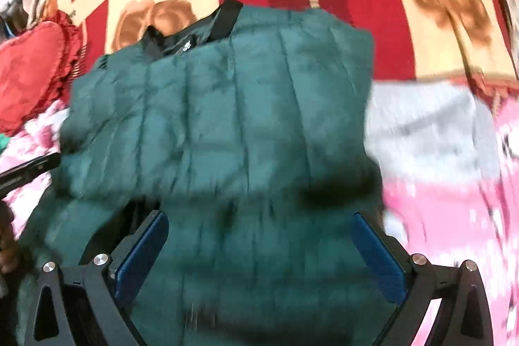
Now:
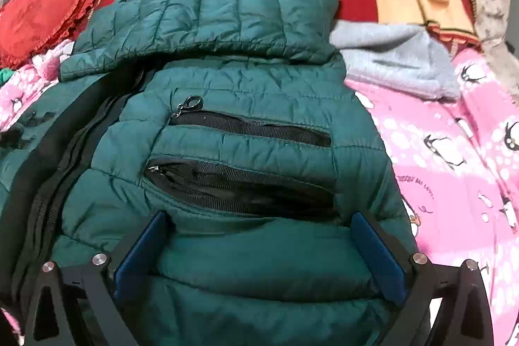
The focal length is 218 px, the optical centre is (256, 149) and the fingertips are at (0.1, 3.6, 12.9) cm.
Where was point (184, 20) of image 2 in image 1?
[171, 147]
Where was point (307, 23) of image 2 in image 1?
[340, 144]
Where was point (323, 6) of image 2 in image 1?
[357, 96]
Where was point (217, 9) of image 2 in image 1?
[211, 119]
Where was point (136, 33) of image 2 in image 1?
[116, 165]
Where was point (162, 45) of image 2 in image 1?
[149, 195]
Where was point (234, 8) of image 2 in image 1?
[234, 119]
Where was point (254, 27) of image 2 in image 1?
[267, 164]
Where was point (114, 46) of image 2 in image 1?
[95, 172]
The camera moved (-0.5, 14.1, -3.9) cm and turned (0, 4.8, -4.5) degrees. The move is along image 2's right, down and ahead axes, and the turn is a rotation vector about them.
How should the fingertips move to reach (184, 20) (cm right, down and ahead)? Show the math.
In image 1: (171, 147)
Lens distortion: too large to triangulate
Estimated depth ~ 21.2 cm
Right of the camera ~ -8.3 cm
Down from the camera ~ -15.2 cm
From the fingertips = (right, down, depth) - fingertips = (-8.3, -15.2, 21.2) - (0.1, 3.6, 12.9) = (-8.4, -18.8, 8.3) cm
Between the fingers? no
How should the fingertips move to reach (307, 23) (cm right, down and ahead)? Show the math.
In image 1: (340, 144)
Lens distortion: too large to triangulate
Estimated depth ~ 21.5 cm
Right of the camera ~ 6.0 cm
Down from the camera ~ -14.6 cm
From the fingertips = (right, down, depth) - fingertips = (6.0, -14.6, 21.5) - (0.1, 3.6, 12.9) = (5.9, -18.2, 8.6) cm
Between the fingers? no
